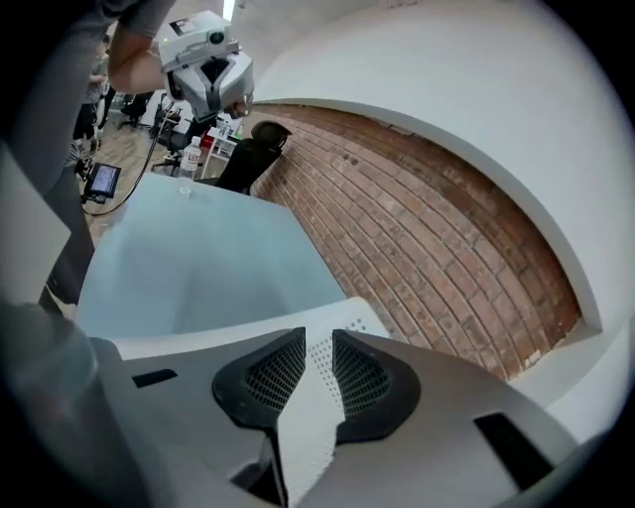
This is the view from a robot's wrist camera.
camera proximity point column 234, row 381 vs the brick wall at column 426, row 208:
point column 234, row 381
range to point column 377, row 150 (m):
0.569
line length the brick wall at column 426, row 208 to point column 220, row 316 (m):
0.677
point column 218, row 249 or point column 402, row 252 farther away:
point column 402, row 252
which farther point column 414, row 173 vs point column 220, row 316:
point column 414, row 173
distance from camera to point column 410, row 220 (m):
0.482
